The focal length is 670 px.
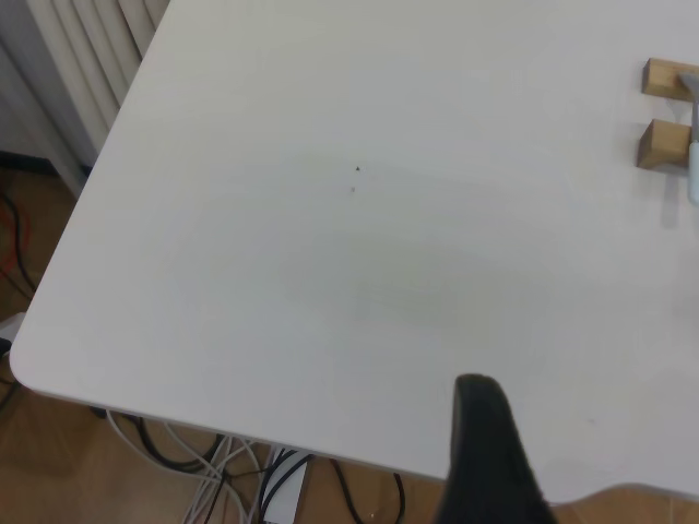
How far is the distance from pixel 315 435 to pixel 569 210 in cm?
26.9

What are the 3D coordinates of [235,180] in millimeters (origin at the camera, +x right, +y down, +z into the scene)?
(-101, -74, 555)

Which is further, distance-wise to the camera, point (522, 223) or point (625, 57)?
point (625, 57)

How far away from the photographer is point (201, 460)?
142.4 cm

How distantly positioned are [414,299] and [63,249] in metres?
0.276

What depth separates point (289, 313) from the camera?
502mm

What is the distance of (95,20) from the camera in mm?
883

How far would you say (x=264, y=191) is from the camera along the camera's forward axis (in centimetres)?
55.0

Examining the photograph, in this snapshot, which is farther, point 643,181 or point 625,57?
point 625,57

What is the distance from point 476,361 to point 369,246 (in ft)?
0.402

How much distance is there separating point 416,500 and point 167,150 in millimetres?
1051

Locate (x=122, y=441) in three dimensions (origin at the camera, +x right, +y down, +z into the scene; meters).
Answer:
(-0.511, 0.375, 1.472)

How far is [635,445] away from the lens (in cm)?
45.7

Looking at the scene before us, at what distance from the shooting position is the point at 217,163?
0.562 meters

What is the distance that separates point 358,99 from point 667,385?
0.338 metres

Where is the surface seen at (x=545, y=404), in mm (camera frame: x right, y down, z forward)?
(132, 94, 470)

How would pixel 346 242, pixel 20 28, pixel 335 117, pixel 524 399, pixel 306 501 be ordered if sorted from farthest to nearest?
1. pixel 306 501
2. pixel 20 28
3. pixel 335 117
4. pixel 346 242
5. pixel 524 399

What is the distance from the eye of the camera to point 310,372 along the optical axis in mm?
482

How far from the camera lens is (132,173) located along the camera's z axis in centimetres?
55.9

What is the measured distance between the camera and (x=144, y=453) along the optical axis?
145.8 cm

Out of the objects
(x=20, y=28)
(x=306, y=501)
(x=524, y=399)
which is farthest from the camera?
(x=306, y=501)

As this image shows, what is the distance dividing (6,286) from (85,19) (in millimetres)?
1058

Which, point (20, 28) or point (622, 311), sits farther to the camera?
point (20, 28)
